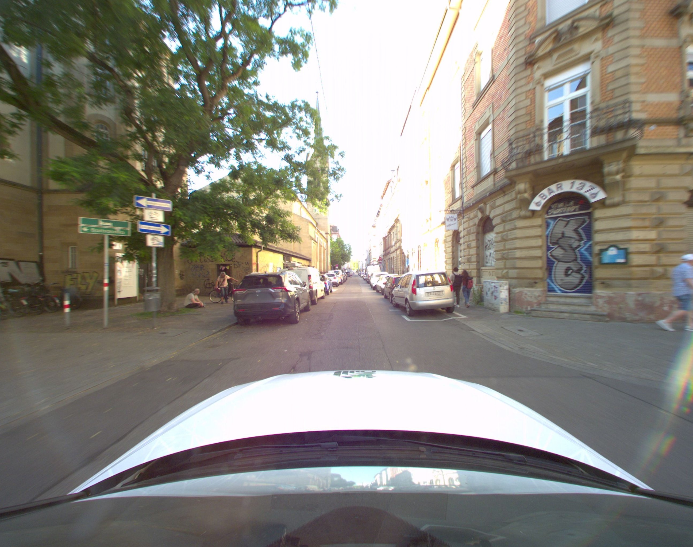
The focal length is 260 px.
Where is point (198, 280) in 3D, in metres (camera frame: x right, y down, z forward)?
(-9.82, 0.53, 16.67)

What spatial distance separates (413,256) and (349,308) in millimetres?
16451

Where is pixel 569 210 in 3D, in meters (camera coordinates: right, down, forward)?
(6.88, -1.91, 8.18)

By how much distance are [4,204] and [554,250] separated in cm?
2043

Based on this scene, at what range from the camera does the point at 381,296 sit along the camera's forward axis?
58.2 feet

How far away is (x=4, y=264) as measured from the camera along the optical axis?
10201 millimetres

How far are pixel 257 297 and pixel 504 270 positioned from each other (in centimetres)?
881

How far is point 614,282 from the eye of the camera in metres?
7.25

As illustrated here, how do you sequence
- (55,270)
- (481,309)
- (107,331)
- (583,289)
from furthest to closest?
(55,270) > (481,309) > (583,289) > (107,331)

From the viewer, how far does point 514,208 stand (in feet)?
29.6

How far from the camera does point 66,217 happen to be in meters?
11.4

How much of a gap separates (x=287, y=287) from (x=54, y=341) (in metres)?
5.41

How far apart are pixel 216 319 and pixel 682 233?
14100mm

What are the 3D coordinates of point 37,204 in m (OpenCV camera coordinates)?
(-13.64, -2.89, 11.25)

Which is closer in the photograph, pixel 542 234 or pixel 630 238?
pixel 630 238

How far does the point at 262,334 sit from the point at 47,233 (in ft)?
40.7

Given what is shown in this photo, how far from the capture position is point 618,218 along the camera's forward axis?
7.19 meters

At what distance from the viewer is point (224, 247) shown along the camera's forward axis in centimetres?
858

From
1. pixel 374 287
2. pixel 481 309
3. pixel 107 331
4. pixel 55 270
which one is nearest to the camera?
pixel 107 331

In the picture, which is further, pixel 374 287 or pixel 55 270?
pixel 374 287

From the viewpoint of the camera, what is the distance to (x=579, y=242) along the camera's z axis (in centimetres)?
805

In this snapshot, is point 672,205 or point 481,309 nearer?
point 672,205

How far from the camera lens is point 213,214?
8.32 meters
